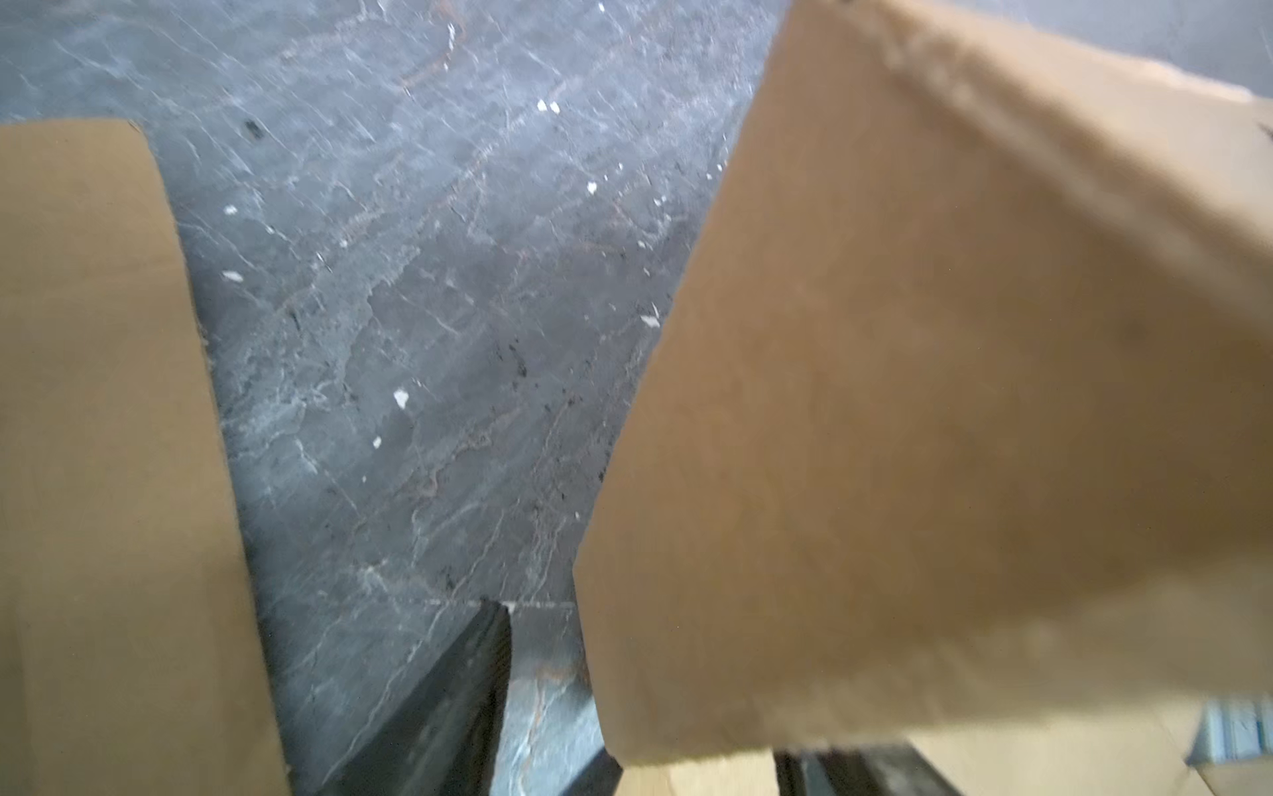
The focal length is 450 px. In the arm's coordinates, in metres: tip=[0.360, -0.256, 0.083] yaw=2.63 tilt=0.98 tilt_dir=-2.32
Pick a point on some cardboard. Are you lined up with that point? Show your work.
Cardboard: pixel (134, 692)
Spot straight below the gripper: (565, 630)
Error right in the picture ≈ -0.107 m
Error up in the picture ≈ -0.011 m
Picture right, in the arm's axes = (cos(yaw), sin(yaw)) = (cos(2.63), sin(2.63)) = (-0.872, 0.490)
Picture up, in the arm's axes = (-sin(yaw), cos(yaw)) = (-0.490, -0.872)
Move = error right * picture right + error up * picture up = -0.107 * (-0.872, 0.490) + (-0.011) * (-0.490, -0.872) = (0.099, -0.043) m
New position = tip + move = (0.360, -0.256) + (0.099, -0.043) = (0.459, -0.299) m
Length of the move = sqrt(0.099^2 + (-0.043)^2) = 0.108 m
Lined up (within 0.02 m)? 0.108 >= 0.02, so no
